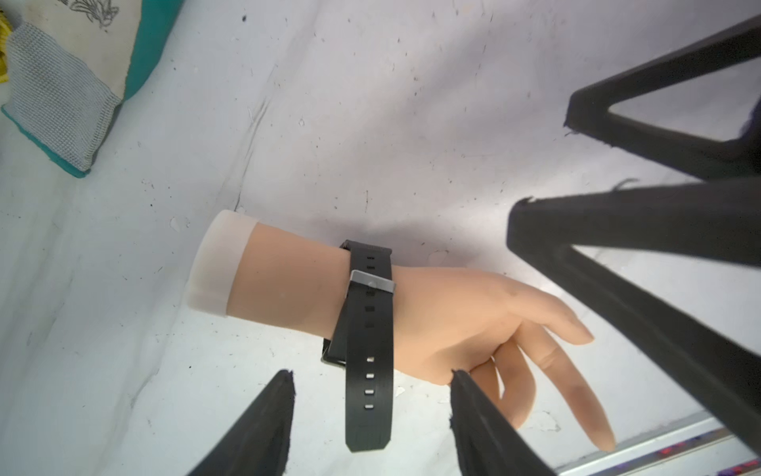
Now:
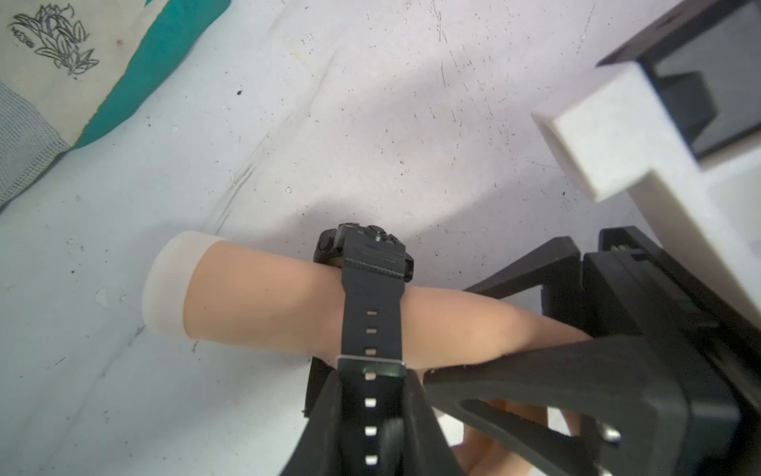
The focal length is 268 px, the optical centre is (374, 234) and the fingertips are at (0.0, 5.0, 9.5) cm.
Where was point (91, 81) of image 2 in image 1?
[118, 31]
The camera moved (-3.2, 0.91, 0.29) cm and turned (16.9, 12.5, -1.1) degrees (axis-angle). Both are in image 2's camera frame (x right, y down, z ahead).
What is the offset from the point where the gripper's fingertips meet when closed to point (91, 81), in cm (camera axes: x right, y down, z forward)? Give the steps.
Same point in image 1: (118, 31)
Lens distortion: small, but non-square pixels can throw off triangulation
Estimated depth ≈ 16.3 cm
Right of the camera ≈ -17.3 cm
Down from the camera ≈ -8.8 cm
Offset = (right, down, depth) − fingertips = (-17.3, -8.8, 16.3) − (0.0, 5.0, 9.5) = (-17.3, -13.8, 6.8) cm
Between the fingers? no
